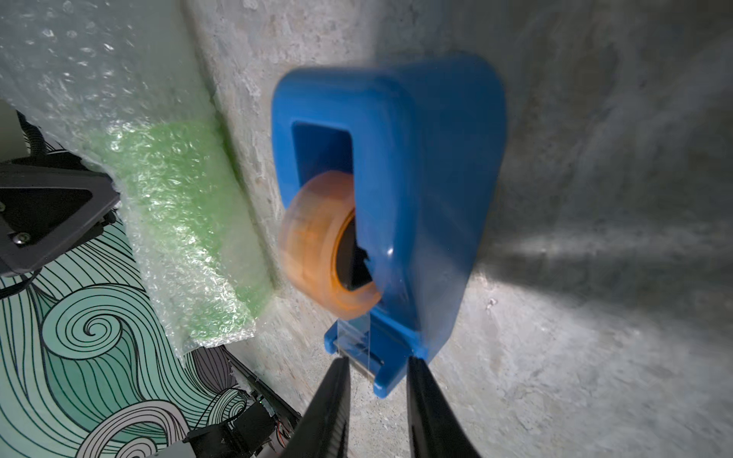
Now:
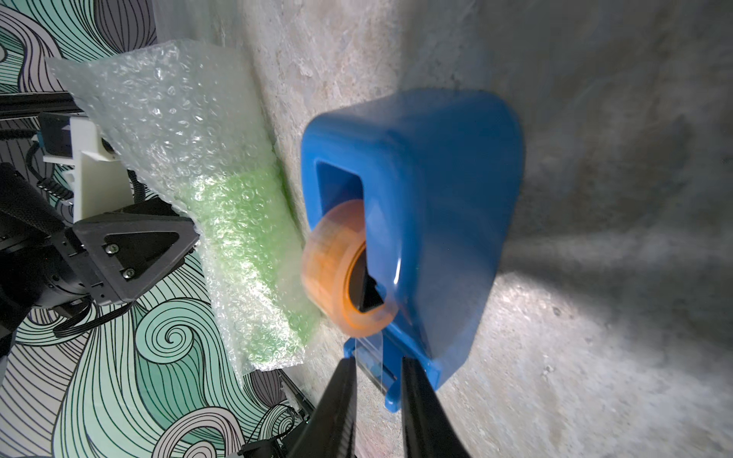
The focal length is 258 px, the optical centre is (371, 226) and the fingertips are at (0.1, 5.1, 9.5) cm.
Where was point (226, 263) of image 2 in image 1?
[156, 228]
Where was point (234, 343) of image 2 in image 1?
[171, 318]
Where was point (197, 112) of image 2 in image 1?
[106, 39]
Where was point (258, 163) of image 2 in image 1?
[191, 112]
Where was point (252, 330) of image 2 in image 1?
[193, 305]
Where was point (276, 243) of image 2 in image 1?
[218, 206]
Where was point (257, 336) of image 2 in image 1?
[199, 310]
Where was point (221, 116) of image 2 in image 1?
[140, 49]
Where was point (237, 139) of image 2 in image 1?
[163, 80]
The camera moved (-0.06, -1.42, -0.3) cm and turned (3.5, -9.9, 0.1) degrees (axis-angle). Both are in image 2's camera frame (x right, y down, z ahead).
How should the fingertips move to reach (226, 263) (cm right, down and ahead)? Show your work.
Same point in image 1: (156, 228)
Lens distortion: small, but non-square pixels can throw off triangulation
Depth ≈ 21.3 cm
Right of the camera ≈ -12.1 cm
Down from the camera ≈ 2.9 cm
From the fingertips = (right, down, depth) − fingertips = (-12.1, 2.9, 21.3) − (0.1, 5.1, 9.5) = (-12.2, -2.2, 11.8) cm
Between the fingers? no
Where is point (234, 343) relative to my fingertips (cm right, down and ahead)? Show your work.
Same point in image 1: (171, 318)
Lens distortion: small, but non-square pixels can throw off triangulation
Depth ≈ 23.7 cm
Right of the camera ≈ -12.7 cm
Down from the camera ≈ 10.1 cm
From the fingertips = (right, down, depth) − fingertips = (-12.7, 10.1, 23.7) − (0.1, 5.1, 9.5) = (-12.8, 5.0, 14.2) cm
Between the fingers? no
